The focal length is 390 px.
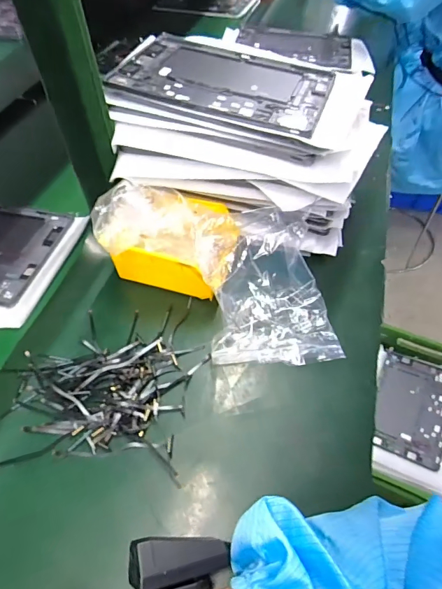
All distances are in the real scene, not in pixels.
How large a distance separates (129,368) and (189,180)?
0.235 m

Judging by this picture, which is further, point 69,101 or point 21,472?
point 69,101

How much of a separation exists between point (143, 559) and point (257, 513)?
0.086 meters

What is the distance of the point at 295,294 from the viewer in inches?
17.82

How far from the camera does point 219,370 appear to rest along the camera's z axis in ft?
1.375

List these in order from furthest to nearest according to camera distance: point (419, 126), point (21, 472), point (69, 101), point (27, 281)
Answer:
point (419, 126) > point (27, 281) > point (69, 101) > point (21, 472)

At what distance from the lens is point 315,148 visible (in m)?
0.422

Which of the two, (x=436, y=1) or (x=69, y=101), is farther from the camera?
(x=436, y=1)

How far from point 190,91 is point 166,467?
1.376ft

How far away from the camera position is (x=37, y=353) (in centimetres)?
42.7

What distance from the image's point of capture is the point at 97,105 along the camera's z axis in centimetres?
41.3

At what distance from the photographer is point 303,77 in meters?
0.504

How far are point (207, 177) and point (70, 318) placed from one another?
0.770 ft

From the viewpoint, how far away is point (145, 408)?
0.383 meters

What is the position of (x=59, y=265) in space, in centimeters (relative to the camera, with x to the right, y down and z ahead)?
(-21.1, -3.8, 50.8)

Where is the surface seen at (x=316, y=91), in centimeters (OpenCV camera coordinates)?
(11.8, -25.1, 48.2)

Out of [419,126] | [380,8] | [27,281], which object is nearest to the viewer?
[27,281]

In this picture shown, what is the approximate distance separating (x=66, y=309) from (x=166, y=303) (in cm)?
12.0

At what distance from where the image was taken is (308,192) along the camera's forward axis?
1.459 ft

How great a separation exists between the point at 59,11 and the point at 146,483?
16.53 inches

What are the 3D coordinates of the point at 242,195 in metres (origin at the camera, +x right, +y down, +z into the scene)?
(0.026, -0.119, 0.468)

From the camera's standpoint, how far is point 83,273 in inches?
19.59

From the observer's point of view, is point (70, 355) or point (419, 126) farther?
point (419, 126)
